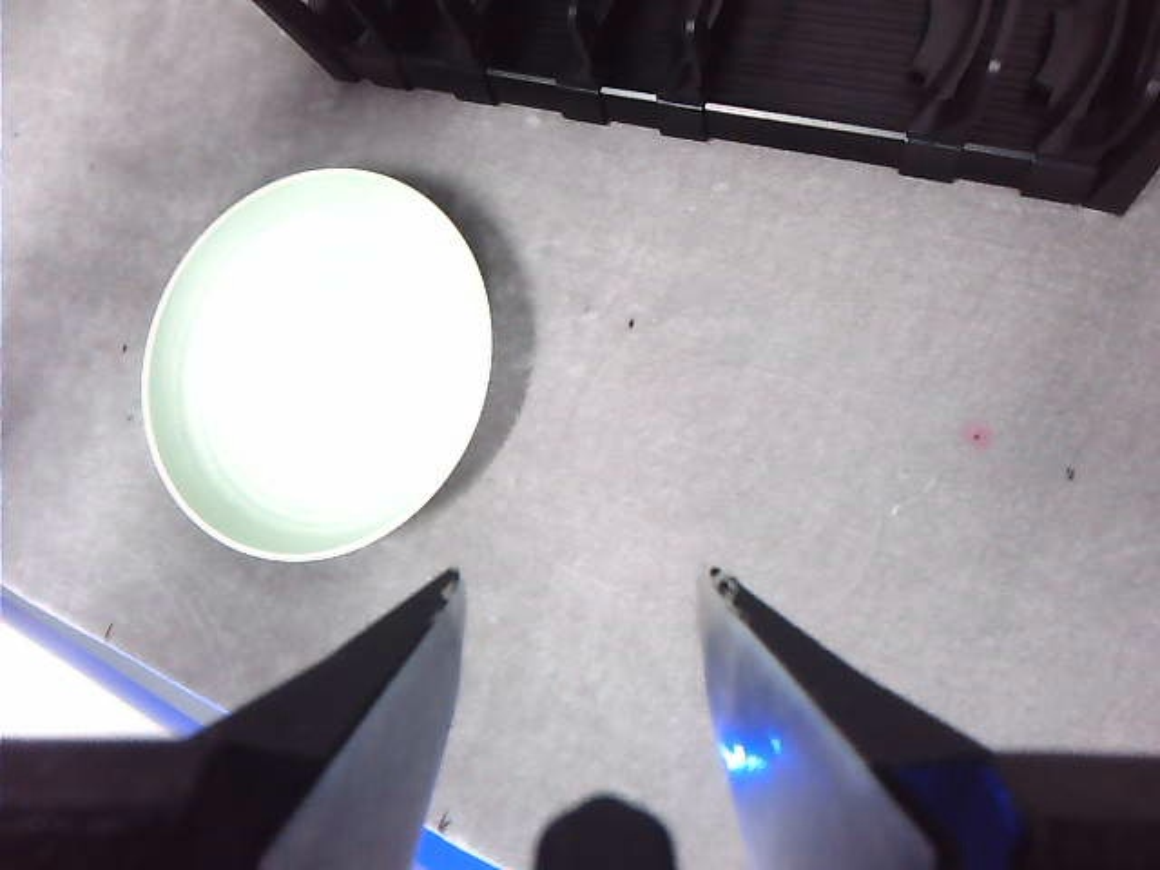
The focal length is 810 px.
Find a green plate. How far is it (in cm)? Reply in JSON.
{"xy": [318, 363], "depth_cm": 43.9}
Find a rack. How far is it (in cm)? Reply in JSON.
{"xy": [762, 73], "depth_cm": 38.3}
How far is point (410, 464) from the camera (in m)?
0.415
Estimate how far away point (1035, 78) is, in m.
0.342
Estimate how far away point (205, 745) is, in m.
0.057
